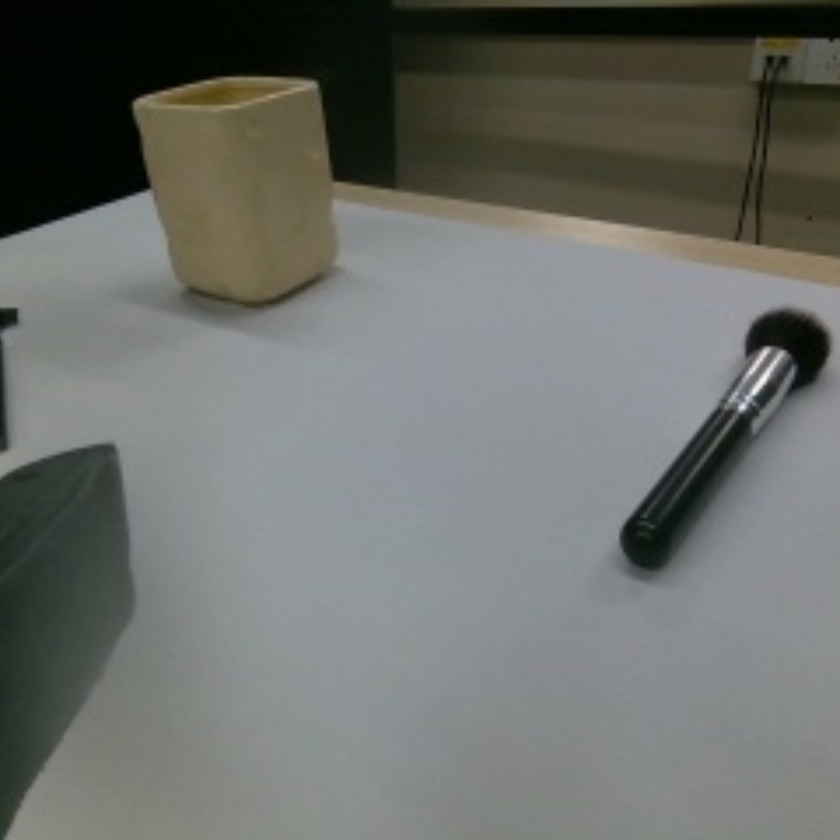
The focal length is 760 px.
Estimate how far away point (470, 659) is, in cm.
21.5
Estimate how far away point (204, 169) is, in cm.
39.0
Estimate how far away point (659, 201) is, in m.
1.512
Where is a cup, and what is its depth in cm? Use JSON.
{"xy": [232, 134], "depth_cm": 37.7}
